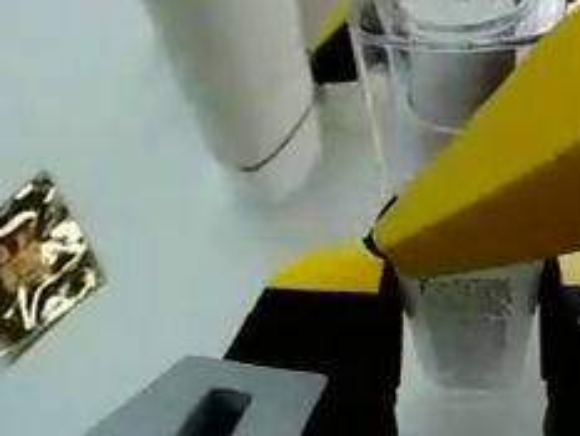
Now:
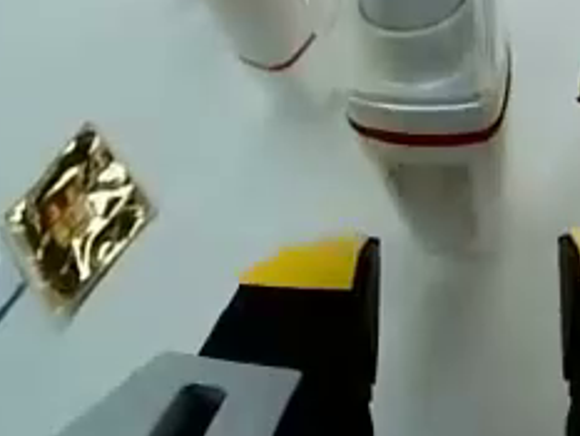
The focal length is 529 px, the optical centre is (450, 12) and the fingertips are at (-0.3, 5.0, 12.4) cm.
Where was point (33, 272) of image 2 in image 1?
out of view
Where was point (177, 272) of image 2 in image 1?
[133, 335]
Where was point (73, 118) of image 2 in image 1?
[30, 163]
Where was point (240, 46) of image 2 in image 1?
[211, 141]
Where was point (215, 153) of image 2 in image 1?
[171, 233]
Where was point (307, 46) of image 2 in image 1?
[274, 155]
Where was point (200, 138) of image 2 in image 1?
[157, 214]
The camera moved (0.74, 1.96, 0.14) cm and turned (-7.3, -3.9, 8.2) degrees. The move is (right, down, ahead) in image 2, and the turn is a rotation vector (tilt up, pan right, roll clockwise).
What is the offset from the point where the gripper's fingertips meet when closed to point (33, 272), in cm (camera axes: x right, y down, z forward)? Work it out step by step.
Same point in image 1: out of view, so can't triangulate
Depth by eye: about 13.9 cm
Right of the camera: about -16.3 cm
Down from the camera: about 10.2 cm
Offset = (right, down, depth) - fingertips = (-16.3, 10.2, 13.9) - (-0.3, 5.0, 12.4) = (-16.0, 5.2, 1.5) cm
Would closing now pinch that exact spot? no
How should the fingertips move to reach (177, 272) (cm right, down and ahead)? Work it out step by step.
Same point in image 1: (133, 335)
Lens distortion: too large to triangulate
Depth by eye: about 14.5 cm
Right of the camera: about -9.2 cm
Down from the camera: about 8.7 cm
Offset = (right, down, depth) - fingertips = (-9.2, 8.7, 14.5) - (-0.3, 5.0, 12.4) = (-8.9, 3.7, 2.1) cm
Would closing now pinch that exact spot? no
